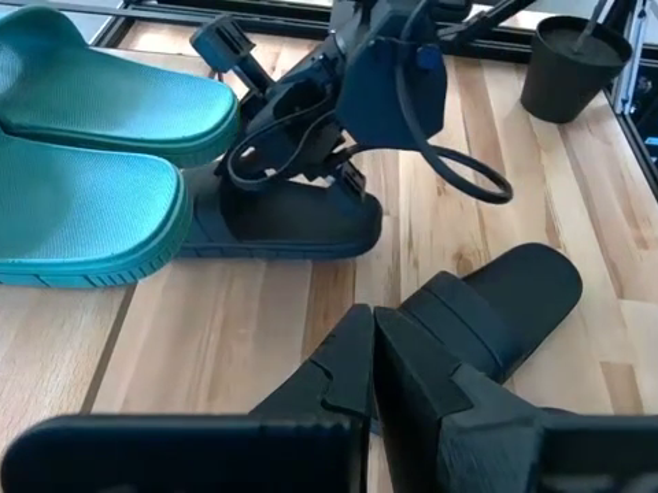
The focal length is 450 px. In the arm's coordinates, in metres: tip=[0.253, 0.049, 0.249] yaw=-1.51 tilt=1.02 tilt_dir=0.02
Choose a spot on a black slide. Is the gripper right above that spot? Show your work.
Black slide: pixel (288, 225)
Spot straight below the gripper: below the picture
Error right in the picture ~ -0.043 m
Error up in the picture ~ 0.211 m
Picture right, in the arm's axes = (cos(yaw), sin(yaw)) = (cos(-1.51), sin(-1.51)) = (0.061, -0.998)
Picture up, in the arm's axes = (-sin(yaw), cos(yaw)) = (0.998, 0.061)
Move = error right * picture right + error up * picture up = -0.043 * (0.061, -0.998) + 0.211 * (0.998, 0.061) = (0.208, 0.056) m
New position = tip + move = (0.253, 0.049) + (0.208, 0.056) = (0.461, 0.105) m
Length of the move = sqrt(0.208**2 + 0.056**2) = 0.215 m
Lined up (within 0.02 m)? 0.215 >= 0.02, so no
